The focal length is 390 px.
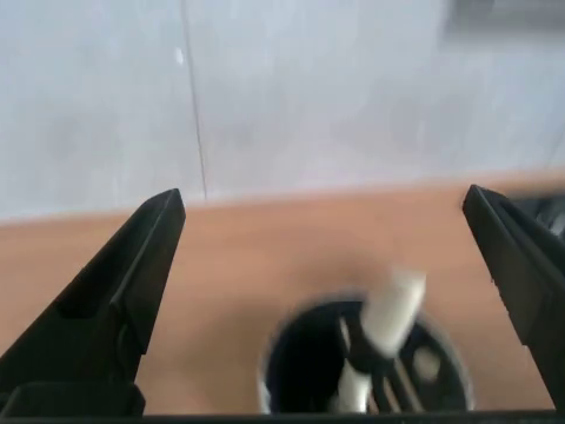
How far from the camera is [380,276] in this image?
0.614 metres

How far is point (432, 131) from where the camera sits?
77.9 cm

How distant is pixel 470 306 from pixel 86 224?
63.8 cm

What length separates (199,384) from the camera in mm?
448

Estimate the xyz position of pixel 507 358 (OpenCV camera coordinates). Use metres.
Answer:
(0.311, 0.203, 0.509)

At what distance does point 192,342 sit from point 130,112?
380 mm

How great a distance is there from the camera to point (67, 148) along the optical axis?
645mm

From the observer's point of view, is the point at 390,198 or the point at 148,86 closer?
the point at 148,86

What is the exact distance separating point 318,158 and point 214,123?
0.701 ft

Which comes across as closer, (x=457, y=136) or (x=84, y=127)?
(x=84, y=127)

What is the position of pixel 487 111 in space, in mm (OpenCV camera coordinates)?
(428, -210, 778)

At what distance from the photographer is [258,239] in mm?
659

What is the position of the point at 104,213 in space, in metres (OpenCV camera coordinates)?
(-0.314, 0.003, 0.681)

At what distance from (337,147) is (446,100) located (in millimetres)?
235

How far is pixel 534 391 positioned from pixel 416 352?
1.070 ft

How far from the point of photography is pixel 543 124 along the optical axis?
815 mm

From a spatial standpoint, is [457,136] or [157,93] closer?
[157,93]

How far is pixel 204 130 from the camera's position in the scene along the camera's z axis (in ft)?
2.211

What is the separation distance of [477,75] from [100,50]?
0.659 meters

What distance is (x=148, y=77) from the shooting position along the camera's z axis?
0.602 metres

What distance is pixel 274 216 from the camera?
714 millimetres
